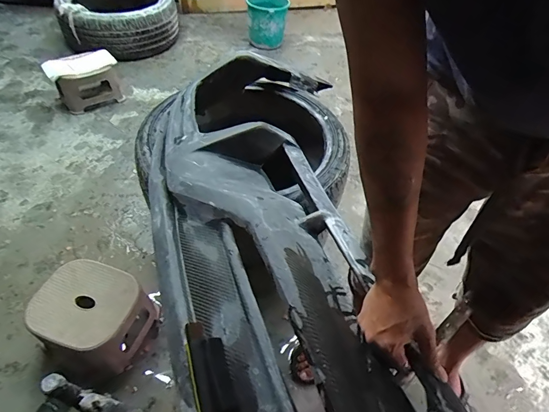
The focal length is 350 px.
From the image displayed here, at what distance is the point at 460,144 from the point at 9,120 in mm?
2311

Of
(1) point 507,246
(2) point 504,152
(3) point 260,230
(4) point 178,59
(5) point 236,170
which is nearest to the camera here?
(2) point 504,152

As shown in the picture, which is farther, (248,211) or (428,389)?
(248,211)

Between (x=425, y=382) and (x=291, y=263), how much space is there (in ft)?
0.733

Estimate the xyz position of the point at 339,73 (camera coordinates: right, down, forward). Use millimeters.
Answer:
(410, -839, 2208)

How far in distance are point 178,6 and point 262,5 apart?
1.861 feet

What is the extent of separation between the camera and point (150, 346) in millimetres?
1031

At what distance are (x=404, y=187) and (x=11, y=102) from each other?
8.422 ft

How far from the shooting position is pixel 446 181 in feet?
1.664

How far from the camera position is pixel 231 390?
1.346 feet

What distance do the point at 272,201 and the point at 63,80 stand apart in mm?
1729

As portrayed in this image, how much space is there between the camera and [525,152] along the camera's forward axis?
1.339 ft

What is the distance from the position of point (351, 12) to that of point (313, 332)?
0.345 meters

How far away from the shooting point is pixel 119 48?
213.0cm

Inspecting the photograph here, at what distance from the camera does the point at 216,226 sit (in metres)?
0.564

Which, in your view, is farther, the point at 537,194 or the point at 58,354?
the point at 58,354

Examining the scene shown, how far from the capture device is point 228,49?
89.86 inches

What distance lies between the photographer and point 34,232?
4.295 ft

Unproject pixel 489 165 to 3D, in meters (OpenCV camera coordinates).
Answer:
(0.269, -0.050, 0.434)

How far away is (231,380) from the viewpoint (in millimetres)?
420

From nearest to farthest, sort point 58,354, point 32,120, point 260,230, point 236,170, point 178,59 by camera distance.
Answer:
point 260,230 < point 236,170 < point 58,354 < point 32,120 < point 178,59

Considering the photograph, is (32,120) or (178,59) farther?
(178,59)

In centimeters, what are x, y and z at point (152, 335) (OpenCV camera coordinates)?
(-37.1, 39.6, 106.0)
